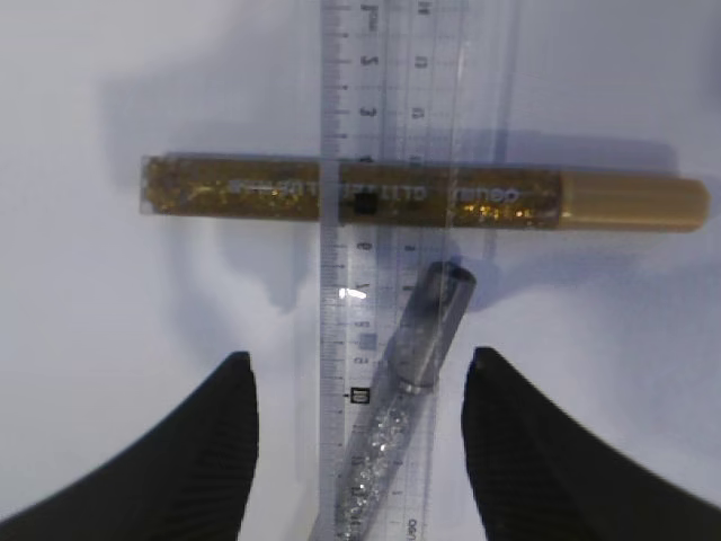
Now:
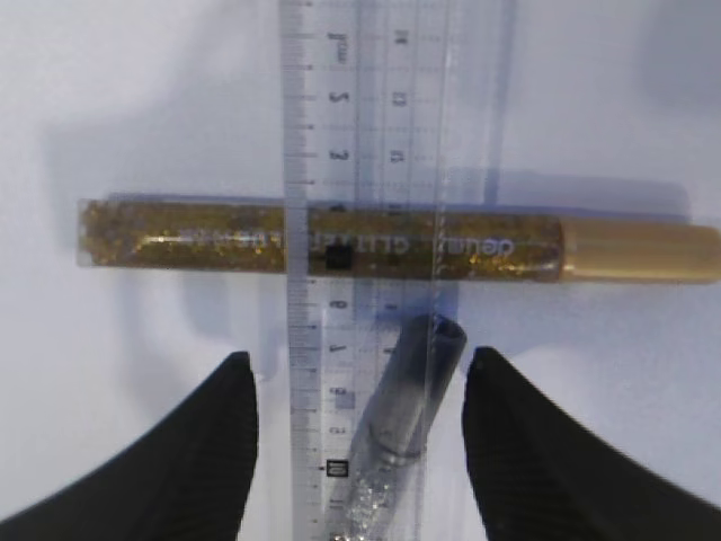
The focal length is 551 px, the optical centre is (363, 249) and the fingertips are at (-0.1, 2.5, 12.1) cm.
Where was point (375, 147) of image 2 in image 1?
[400, 104]
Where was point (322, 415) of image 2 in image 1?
[348, 346]
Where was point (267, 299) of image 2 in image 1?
[303, 240]
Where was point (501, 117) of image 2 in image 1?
[511, 75]
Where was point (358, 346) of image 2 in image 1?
[381, 284]
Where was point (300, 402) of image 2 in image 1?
[328, 335]
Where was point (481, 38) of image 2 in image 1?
[494, 10]
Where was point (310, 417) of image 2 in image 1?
[337, 348]
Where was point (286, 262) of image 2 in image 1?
[320, 208]
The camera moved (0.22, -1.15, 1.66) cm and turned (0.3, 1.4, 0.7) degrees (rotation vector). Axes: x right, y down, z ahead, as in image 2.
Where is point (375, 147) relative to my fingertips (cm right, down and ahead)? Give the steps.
In image 1: (400, 104)
Lens distortion: small
Without the rotation = (400, 104) rotated by (-0.3, -1.4, -0.7) degrees = (385, 107)
Parallax in y = 107 - 147 = -40 px
Pixels from centre = 107 - 249 = -142 px
Depth = (focal length * move down - pixels from centre * move ahead) / parallax = (551 * (-1.15) - (-142) * 1.66) / (-40) = (-633.65 - (-235.72)) / (-40) = -397.93 / (-40) = 9.9 cm
Right of the camera = (x - centre x) * depth / focal length = (375 - 363) * 9.9 / 551 = 0.2 cm
Down from the camera = (y - centre y) * depth / focal length = (147 - 249) * 9.9 / 551 = -1.8 cm
Offset = (right, down, depth) - fingertips = (0.2, -1.8, 9.9) - (-0.1, 2.5, 12.1) = (0.3, -4.3, -2.2) cm
Between the fingers? no
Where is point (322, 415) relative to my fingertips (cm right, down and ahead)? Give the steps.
In image 1: (348, 346)
Lens distortion: small
Without the rotation = (348, 346) rotated by (-0.3, -1.4, -0.7) degrees = (336, 349)
Parallax in y = 349 - 415 = -66 px
Pixels from centre = 349 - 249 = 100 px
Depth = (focal length * move down - pixels from centre * move ahead) / parallax = (551 * (-1.15) - 100 * 1.66) / (-66) = (-633.65 - 166) / (-66) = -799.65 / (-66) = 12.1 cm
Right of the camera = (x - centre x) * depth / focal length = (322 - 363) * 12.1 / 551 = -0.9 cm
Down from the camera = (y - centre y) * depth / focal length = (415 - 249) * 12.1 / 551 = 3.6 cm
Offset = (right, down, depth) - fingertips = (-0.9, 3.6, 12.1) - (-0.1, 2.5, 12.1) = (-0.8, 1.1, 0.0) cm
Between the fingers? yes
